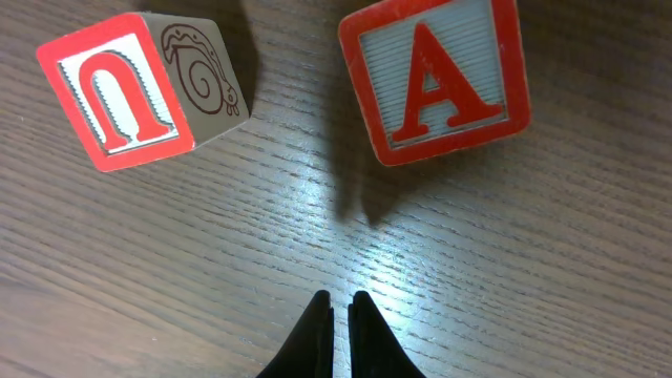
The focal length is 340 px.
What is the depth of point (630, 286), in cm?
10.4
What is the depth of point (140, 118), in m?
0.078
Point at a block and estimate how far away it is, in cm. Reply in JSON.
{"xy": [141, 75], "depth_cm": 7.4}
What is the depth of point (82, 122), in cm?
8.0
